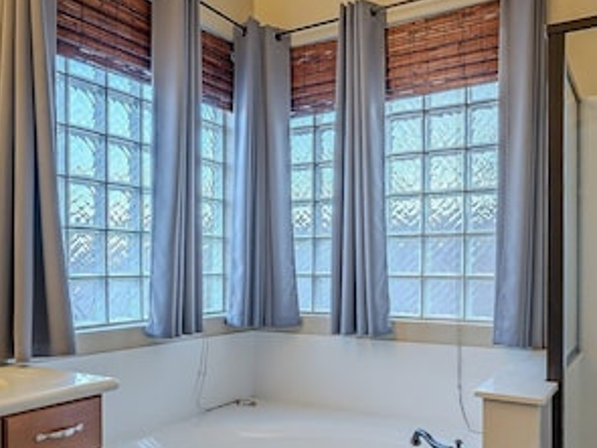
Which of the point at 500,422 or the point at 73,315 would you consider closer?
the point at 500,422

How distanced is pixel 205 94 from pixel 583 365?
1898 millimetres

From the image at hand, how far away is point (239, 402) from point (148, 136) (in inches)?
50.9

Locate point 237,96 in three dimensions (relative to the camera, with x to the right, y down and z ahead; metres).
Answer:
(-0.29, -0.59, 2.85)

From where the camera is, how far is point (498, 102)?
235 centimetres

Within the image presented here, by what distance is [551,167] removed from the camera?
5.59 ft

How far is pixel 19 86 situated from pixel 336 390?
1798 mm

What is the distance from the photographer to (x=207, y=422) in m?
2.47

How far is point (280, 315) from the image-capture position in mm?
2744

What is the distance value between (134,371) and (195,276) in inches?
17.6

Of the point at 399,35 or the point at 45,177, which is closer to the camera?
the point at 45,177

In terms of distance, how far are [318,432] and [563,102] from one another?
1545mm

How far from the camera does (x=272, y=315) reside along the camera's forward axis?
2.76 metres

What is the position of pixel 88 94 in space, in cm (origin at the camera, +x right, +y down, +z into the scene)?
(-81, -49, 232)

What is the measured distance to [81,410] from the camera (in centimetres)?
152

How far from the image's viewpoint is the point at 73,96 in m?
2.26

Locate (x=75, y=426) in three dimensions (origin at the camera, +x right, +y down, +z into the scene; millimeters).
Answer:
(-583, 531, 1495)

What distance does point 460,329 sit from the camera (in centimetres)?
245

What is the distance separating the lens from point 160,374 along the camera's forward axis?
7.88 ft

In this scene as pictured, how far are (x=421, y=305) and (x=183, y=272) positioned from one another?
1.05 meters

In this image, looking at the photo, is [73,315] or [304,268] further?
[304,268]

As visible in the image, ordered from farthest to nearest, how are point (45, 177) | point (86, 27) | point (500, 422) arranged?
point (86, 27), point (45, 177), point (500, 422)

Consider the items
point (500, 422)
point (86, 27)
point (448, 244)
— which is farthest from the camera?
point (448, 244)
